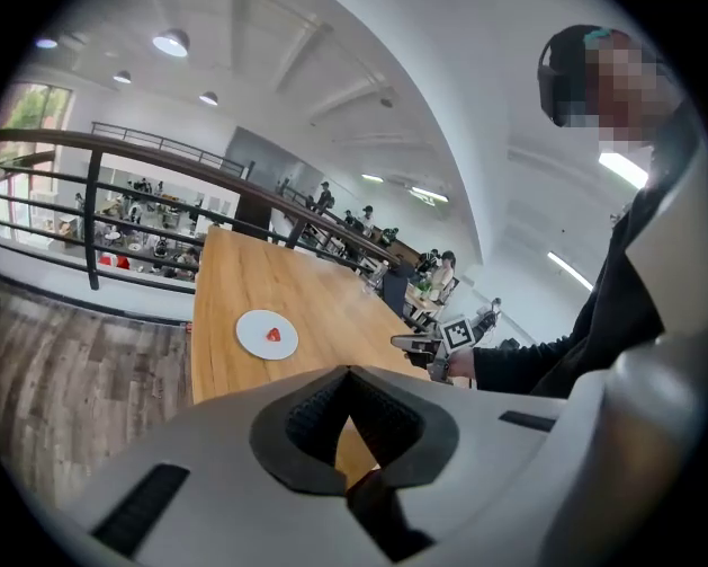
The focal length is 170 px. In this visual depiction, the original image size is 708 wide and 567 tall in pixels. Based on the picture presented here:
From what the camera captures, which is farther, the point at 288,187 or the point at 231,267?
the point at 288,187

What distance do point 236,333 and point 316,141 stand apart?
605.6cm

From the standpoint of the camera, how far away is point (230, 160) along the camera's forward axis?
341.4cm

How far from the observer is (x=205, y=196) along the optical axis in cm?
342.5

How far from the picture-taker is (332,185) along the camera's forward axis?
5392 mm

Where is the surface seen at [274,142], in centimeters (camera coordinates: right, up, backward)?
(-222.4, 399.6, -374.3)

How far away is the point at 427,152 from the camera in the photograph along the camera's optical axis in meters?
2.76

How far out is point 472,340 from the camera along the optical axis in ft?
1.05

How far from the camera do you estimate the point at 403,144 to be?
2.98 metres

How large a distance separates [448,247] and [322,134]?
196.77 inches

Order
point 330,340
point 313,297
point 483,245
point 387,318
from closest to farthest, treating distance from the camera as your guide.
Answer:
point 330,340 → point 313,297 → point 387,318 → point 483,245

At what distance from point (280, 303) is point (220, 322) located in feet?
0.64

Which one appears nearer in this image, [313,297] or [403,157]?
[313,297]

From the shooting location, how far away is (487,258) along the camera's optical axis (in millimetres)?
3493

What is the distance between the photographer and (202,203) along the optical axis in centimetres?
345.4

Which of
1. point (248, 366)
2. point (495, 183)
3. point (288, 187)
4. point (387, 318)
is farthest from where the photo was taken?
point (288, 187)

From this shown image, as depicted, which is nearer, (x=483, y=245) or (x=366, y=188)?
(x=483, y=245)

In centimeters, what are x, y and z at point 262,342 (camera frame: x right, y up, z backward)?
(-21.1, -13.6, -35.5)

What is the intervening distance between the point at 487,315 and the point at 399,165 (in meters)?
4.08

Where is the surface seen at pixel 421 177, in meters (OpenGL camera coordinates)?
(1.705, 2.667, -3.756)

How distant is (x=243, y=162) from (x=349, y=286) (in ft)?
17.52

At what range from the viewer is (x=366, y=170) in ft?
16.30

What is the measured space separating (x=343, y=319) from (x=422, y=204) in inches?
198.24
